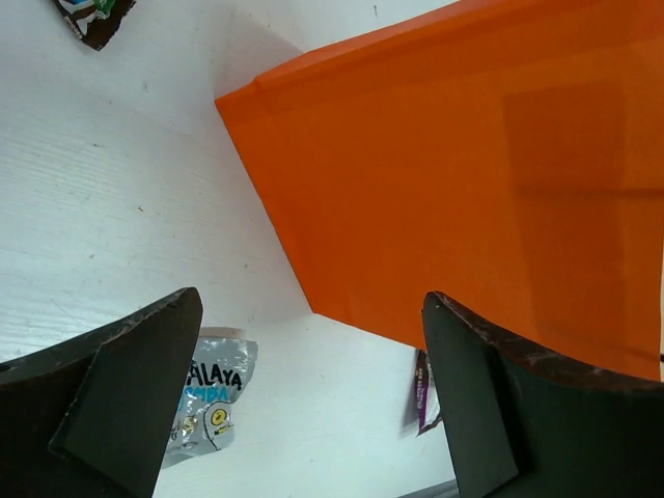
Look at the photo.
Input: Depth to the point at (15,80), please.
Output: It's roughly 0.221m from the lens.
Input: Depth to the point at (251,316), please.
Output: It's roughly 0.343m from the lens.
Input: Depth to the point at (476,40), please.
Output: It's roughly 0.154m from the lens.
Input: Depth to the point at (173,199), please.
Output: It's roughly 0.288m from the lens.
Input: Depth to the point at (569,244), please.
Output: It's roughly 0.168m from the lens.
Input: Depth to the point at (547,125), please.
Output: It's roughly 0.151m from the lens.
